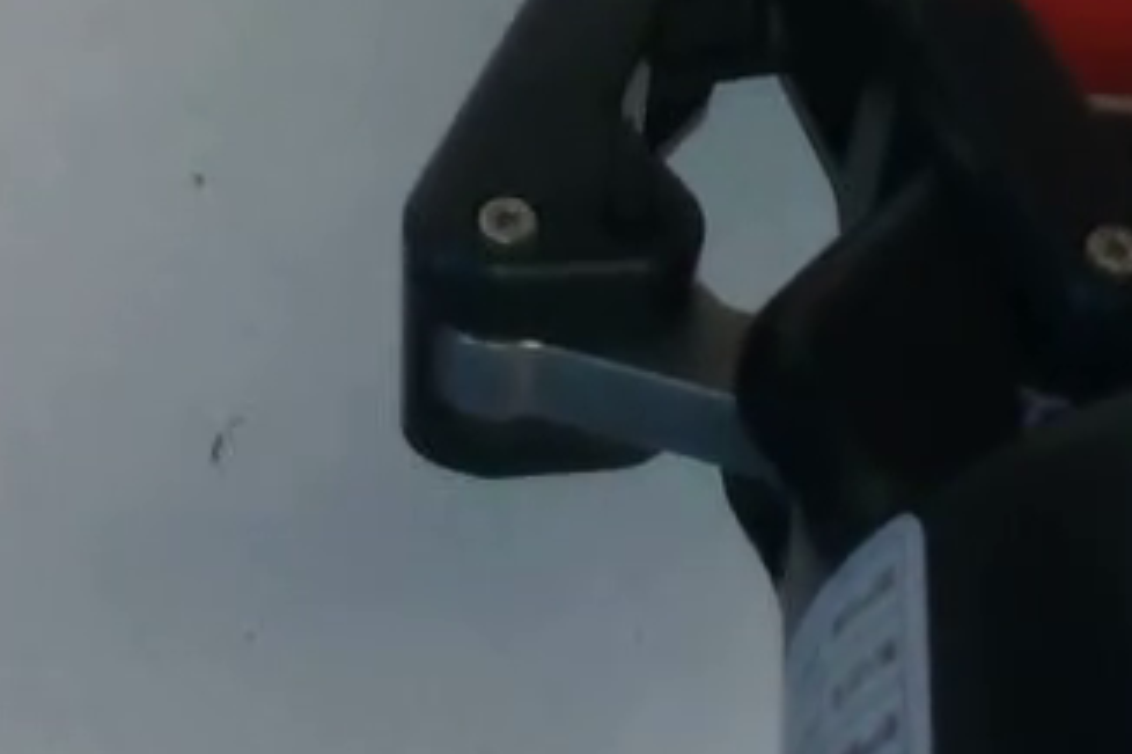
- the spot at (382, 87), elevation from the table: 0.000 m
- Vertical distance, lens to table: 0.333 m
